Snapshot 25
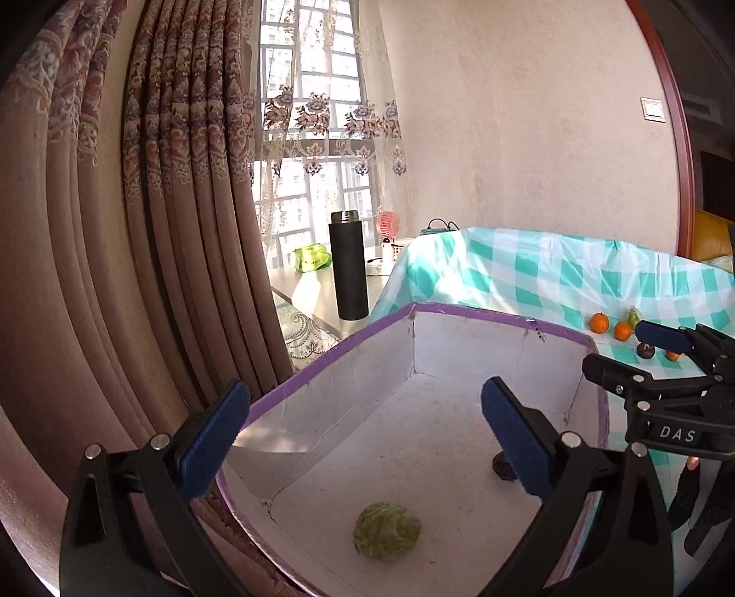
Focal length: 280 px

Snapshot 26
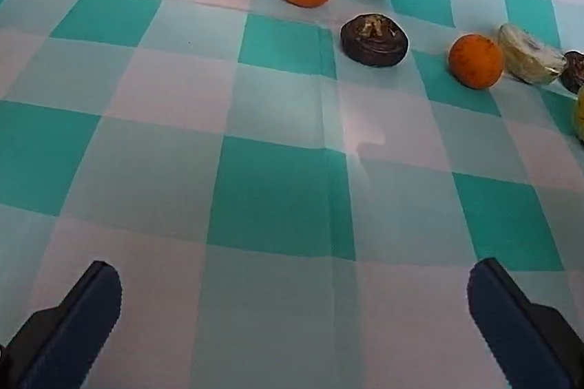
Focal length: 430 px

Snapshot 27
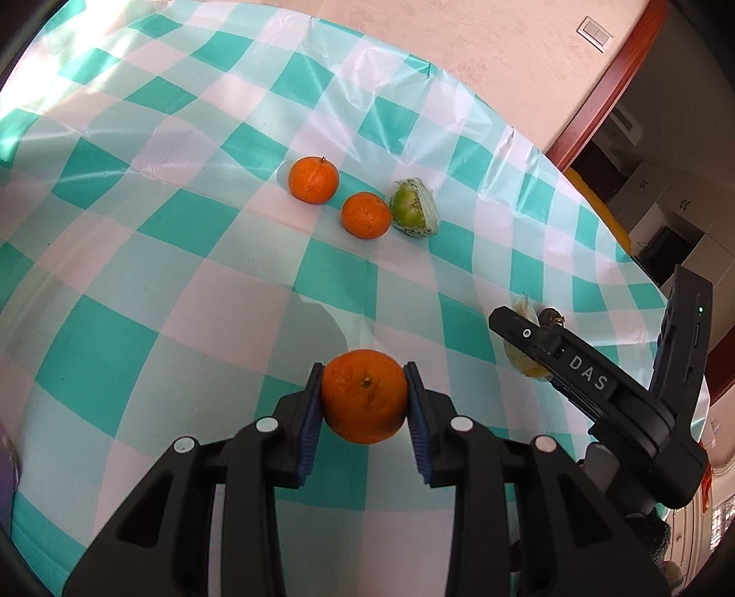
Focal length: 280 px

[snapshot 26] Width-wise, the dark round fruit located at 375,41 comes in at 1.7 inches.
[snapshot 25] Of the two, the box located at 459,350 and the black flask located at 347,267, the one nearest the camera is the box.
